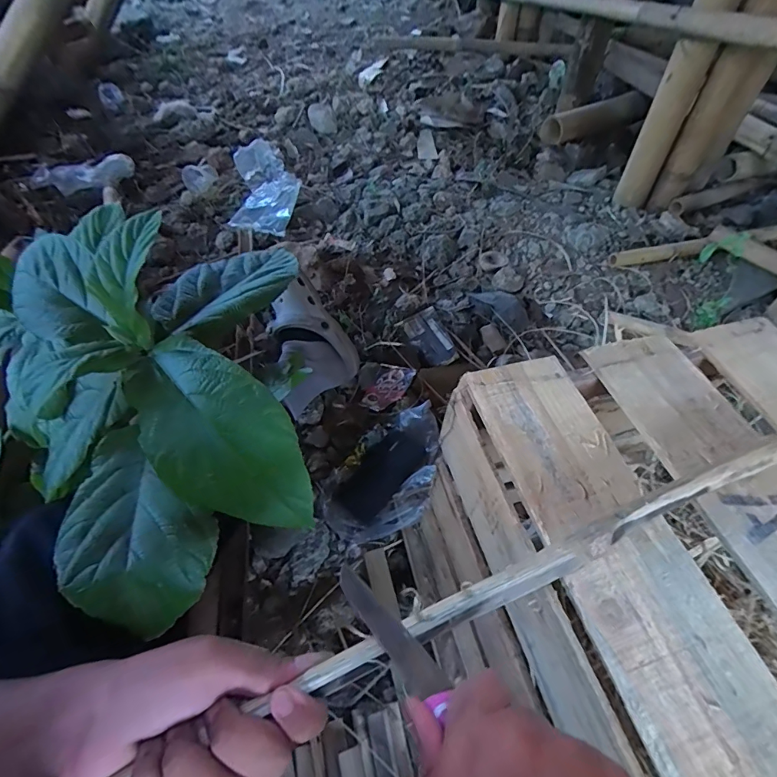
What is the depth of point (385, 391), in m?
0.84
